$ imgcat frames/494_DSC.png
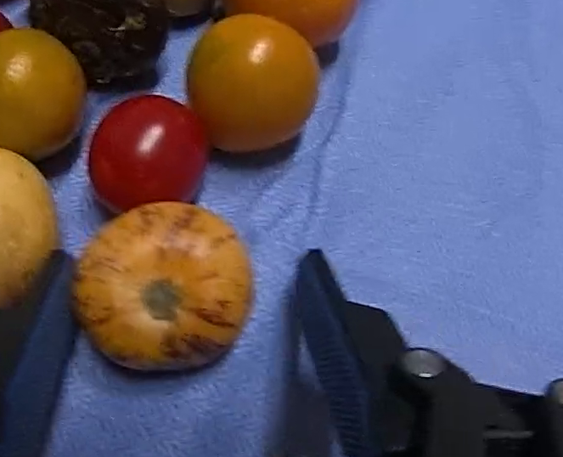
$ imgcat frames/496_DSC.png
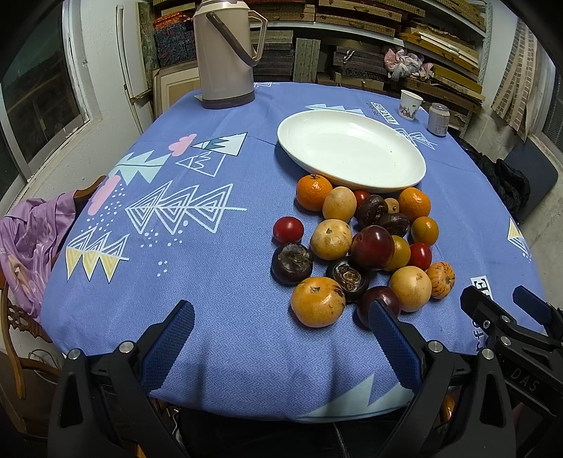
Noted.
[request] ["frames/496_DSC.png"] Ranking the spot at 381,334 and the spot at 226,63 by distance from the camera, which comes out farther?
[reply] The spot at 226,63
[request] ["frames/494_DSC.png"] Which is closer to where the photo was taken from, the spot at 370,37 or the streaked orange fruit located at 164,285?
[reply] The streaked orange fruit located at 164,285
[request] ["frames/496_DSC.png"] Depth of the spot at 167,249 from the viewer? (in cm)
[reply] 22.7 centimetres
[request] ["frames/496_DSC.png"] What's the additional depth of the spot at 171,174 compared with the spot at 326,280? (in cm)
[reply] 14.1 centimetres
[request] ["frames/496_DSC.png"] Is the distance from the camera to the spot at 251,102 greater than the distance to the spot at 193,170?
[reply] Yes
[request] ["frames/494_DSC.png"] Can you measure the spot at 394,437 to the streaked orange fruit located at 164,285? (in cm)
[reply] 5.6 centimetres
